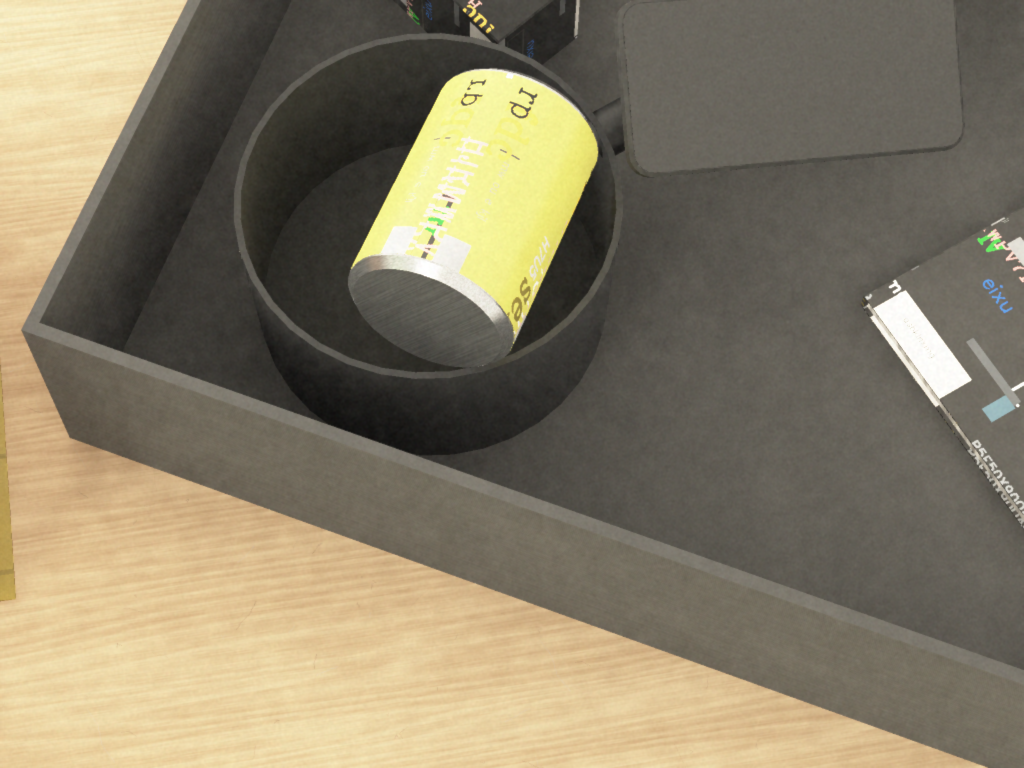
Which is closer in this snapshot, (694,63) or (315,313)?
(694,63)

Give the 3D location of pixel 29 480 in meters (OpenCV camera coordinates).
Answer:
(-0.221, 0.044, 1.052)

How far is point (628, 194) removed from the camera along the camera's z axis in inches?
43.69

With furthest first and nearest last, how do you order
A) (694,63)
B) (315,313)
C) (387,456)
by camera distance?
(315,313) > (694,63) > (387,456)

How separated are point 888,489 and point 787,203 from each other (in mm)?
153

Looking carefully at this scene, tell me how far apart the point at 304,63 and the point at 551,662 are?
329mm

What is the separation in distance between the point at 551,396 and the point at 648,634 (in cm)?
11.8

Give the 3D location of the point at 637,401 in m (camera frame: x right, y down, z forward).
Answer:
(0.058, 0.008, 1.067)

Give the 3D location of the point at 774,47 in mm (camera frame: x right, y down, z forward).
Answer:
(114, -147, 999)

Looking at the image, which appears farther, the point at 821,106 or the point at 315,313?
the point at 315,313

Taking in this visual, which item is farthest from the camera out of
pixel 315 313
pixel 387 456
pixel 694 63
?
pixel 315 313

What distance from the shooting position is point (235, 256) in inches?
43.09

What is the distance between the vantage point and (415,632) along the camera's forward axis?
3.363ft

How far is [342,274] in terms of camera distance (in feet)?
3.566

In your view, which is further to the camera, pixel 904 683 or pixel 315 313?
pixel 315 313

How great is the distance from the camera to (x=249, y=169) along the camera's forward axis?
1.014 m

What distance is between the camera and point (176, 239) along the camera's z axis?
109.8cm

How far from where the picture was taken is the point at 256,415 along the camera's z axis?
939 millimetres

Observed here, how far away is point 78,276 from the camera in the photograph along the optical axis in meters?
0.980

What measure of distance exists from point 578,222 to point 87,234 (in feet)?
0.811

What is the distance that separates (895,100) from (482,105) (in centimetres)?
19.1

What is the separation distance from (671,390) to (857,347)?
9.1cm

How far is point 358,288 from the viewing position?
0.948m
